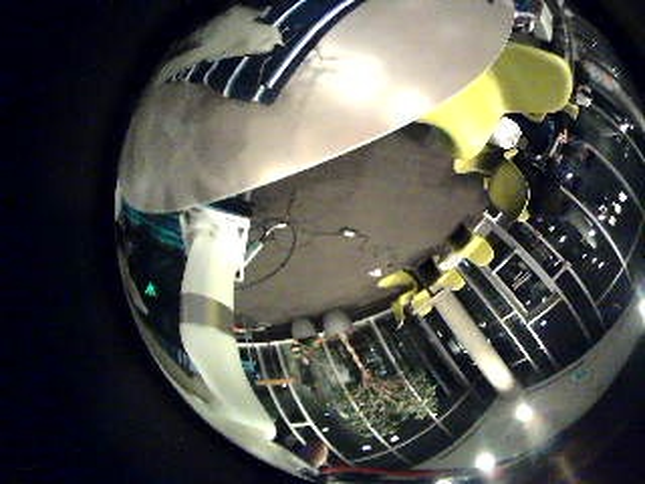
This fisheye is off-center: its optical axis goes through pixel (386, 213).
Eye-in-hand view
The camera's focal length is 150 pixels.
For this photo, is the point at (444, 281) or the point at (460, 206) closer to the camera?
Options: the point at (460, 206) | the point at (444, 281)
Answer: the point at (460, 206)
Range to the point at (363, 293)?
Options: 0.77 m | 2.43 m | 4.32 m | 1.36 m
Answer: 2.43 m
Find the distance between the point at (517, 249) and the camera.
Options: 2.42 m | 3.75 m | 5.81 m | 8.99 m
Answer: 2.42 m
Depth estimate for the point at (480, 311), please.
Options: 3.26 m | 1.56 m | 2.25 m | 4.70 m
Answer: 4.70 m
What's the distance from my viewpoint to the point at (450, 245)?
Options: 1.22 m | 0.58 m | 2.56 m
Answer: 2.56 m
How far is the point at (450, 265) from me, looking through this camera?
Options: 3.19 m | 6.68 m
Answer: 3.19 m
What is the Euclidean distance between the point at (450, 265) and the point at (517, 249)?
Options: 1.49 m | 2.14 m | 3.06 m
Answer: 1.49 m
